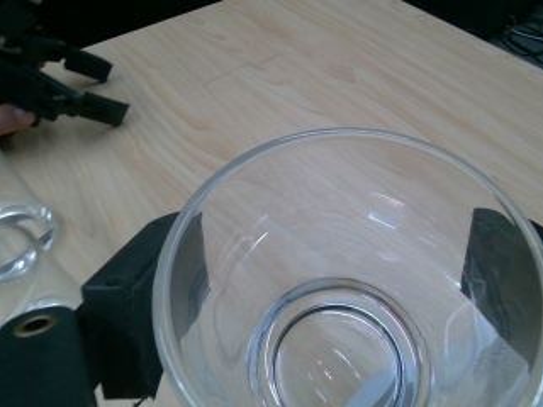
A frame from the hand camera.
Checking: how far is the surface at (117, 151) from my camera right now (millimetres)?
Along the camera's viewing axis, the surface at (117, 151) is 350 millimetres out.
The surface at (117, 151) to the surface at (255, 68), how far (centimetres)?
The surface at (255, 68) lies at a distance from the surface at (117, 151) of about 17.4 centimetres.
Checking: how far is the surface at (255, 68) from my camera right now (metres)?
The z-distance from the camera to the surface at (255, 68) is 0.417 metres.
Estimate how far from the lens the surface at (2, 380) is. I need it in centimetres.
The z-distance from the camera to the surface at (2, 380) is 5.1 centimetres.
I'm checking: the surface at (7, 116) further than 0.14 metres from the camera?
yes
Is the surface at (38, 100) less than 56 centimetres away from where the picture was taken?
yes
